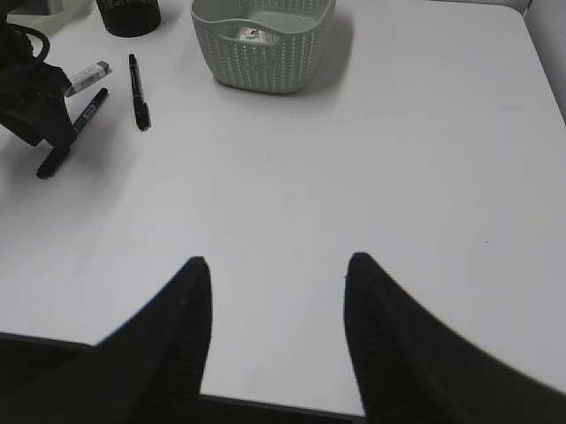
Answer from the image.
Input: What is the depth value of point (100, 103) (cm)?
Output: 50.2
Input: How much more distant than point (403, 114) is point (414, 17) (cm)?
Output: 12.5
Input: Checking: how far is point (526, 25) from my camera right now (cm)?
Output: 63.6
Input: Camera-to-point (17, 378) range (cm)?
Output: 32.6
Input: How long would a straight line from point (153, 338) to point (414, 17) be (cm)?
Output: 64.2
